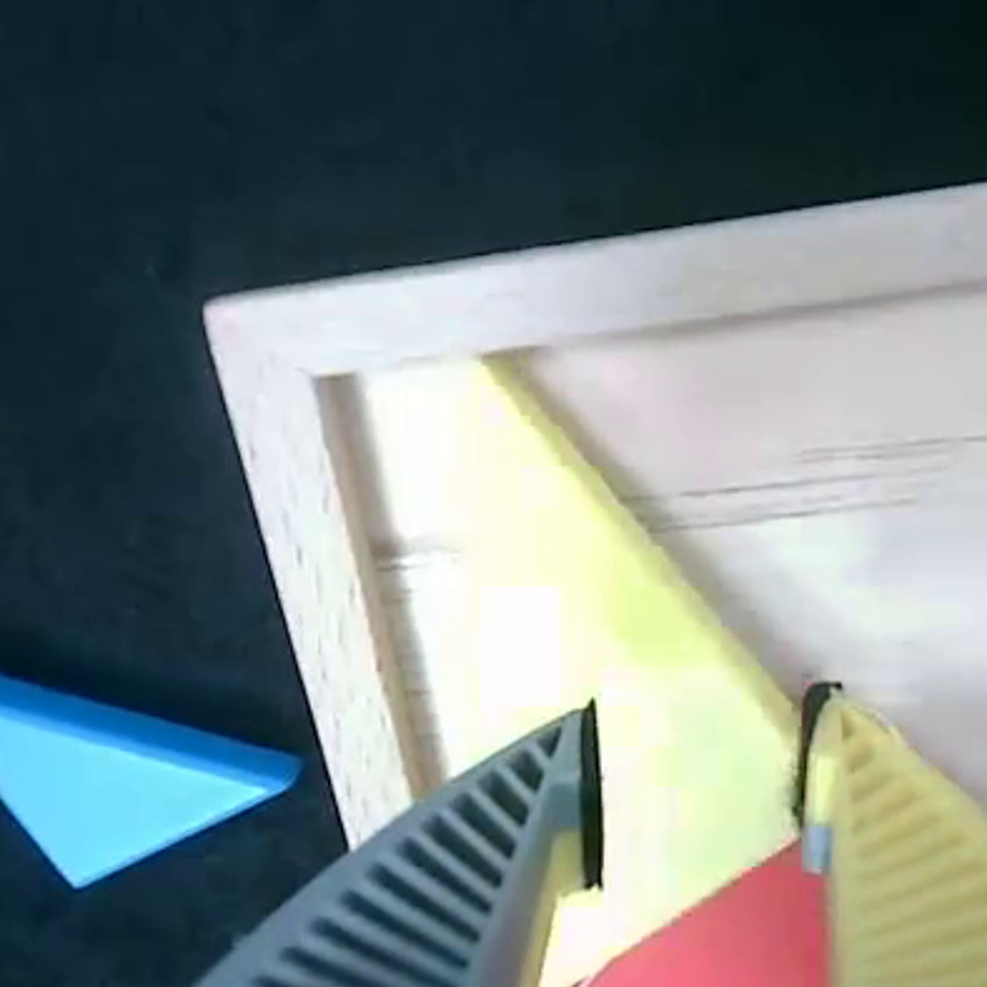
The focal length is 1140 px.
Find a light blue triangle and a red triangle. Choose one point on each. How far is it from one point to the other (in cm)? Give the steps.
Light blue triangle: at (93, 770), depth ≈ 14.7 cm
Red triangle: at (707, 948), depth ≈ 15.7 cm
Gap in the image plane ≈ 8.3 cm
Depth gap = 15.7 - 14.7 = 1.0 cm
Distance = √(gap in the image plane² + depth gap²) = √(8.3² + 1.0²) = 8.4 cm
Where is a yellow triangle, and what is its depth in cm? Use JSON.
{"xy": [509, 614], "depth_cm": 14.2}
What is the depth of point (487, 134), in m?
0.121
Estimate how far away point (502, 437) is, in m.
0.133
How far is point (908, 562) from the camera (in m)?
0.136
